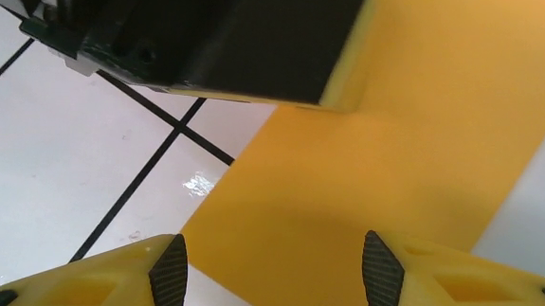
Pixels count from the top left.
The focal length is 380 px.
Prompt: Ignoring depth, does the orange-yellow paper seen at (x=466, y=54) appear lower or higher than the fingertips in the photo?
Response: higher

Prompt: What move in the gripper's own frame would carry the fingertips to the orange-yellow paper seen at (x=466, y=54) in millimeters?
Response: 91 to the right; 20 up; 101 forward

